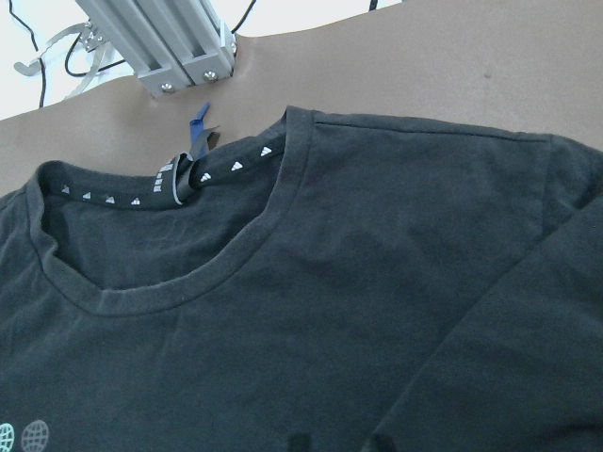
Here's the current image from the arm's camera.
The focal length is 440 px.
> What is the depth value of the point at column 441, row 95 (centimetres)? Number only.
25.8
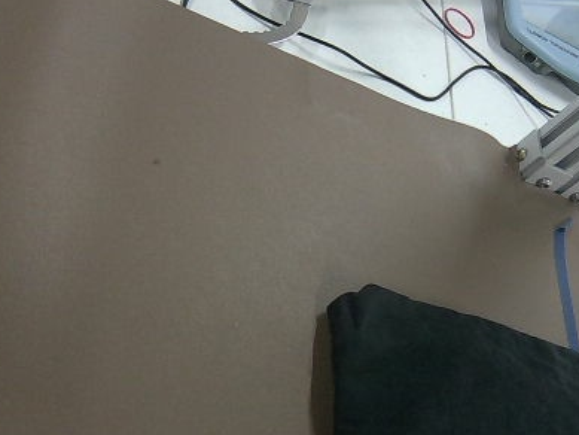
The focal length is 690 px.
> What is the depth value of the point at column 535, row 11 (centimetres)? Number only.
82.0
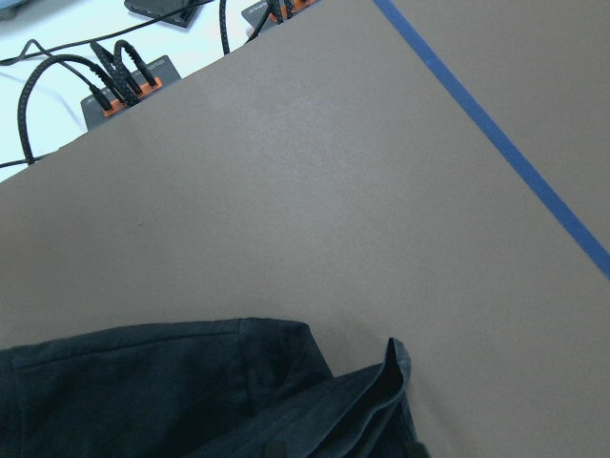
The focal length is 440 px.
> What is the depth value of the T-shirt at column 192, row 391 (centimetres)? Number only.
23.3
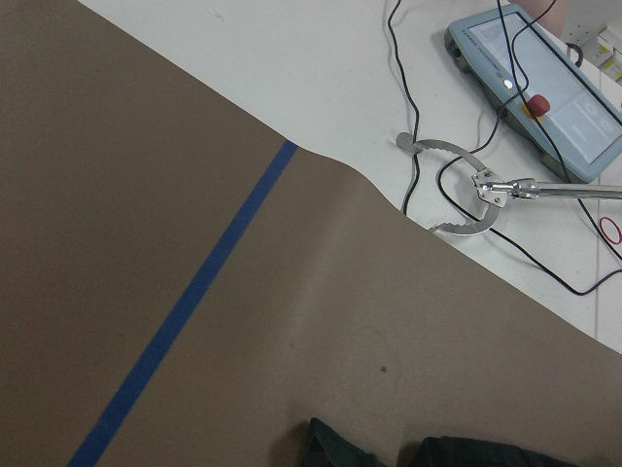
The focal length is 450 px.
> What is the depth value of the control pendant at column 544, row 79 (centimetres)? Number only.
68.0
